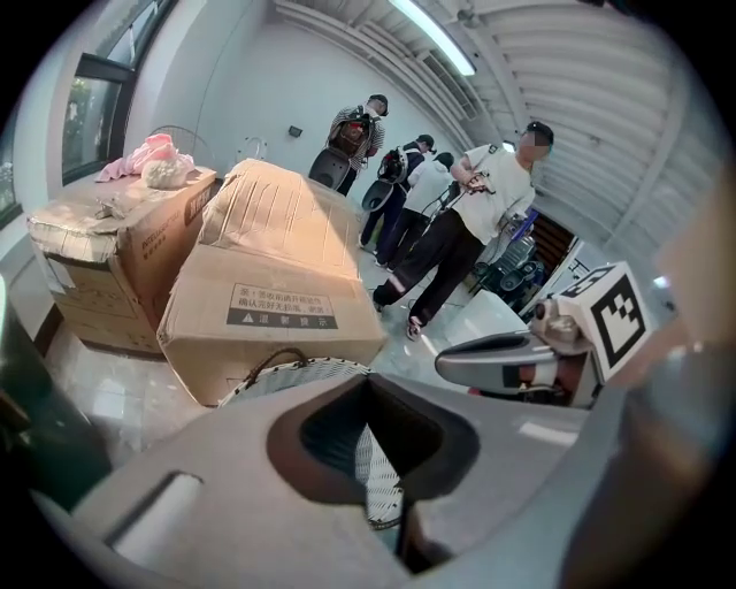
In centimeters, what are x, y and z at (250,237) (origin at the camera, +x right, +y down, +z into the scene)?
(-36.1, -15.9, 46.7)

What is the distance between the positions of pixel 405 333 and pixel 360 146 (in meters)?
1.700

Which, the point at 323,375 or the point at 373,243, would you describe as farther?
the point at 373,243

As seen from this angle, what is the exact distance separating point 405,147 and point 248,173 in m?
1.982

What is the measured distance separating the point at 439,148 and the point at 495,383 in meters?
4.016

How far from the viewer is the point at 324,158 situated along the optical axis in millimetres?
1346

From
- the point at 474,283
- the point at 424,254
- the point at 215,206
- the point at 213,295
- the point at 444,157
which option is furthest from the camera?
the point at 474,283

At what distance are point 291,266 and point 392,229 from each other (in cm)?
171.9

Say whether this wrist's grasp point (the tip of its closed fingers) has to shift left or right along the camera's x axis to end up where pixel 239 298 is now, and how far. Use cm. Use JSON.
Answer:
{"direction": "left", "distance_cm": 29.0}

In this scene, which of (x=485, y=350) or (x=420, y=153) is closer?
(x=485, y=350)

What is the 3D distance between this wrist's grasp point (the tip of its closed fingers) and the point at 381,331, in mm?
390

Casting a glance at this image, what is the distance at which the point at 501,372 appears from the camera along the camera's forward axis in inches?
4.04

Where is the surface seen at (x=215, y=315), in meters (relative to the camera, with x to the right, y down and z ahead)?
(-0.297, 0.053, 0.275)

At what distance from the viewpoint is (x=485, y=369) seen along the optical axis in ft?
0.366

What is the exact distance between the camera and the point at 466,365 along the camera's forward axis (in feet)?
0.404

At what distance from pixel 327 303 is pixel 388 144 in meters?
3.137

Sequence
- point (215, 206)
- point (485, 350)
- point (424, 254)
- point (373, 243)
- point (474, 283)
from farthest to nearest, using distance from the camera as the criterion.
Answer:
point (474, 283), point (373, 243), point (424, 254), point (215, 206), point (485, 350)

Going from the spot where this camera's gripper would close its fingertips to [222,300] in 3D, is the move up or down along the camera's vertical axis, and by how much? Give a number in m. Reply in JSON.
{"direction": "up", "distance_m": 0.028}

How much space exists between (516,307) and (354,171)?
4.446m

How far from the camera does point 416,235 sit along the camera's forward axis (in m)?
1.975

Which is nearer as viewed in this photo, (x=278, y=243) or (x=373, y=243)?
(x=278, y=243)

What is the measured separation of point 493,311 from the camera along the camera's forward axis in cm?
129.9

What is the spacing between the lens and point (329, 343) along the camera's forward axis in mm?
386

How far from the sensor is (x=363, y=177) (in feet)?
8.791

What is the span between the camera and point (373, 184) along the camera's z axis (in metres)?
1.954

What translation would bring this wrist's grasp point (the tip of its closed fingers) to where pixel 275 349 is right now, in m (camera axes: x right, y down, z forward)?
(-0.192, 0.068, 0.206)

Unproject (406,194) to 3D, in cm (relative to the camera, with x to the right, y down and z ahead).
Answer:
(46.2, -110.9, 187.6)
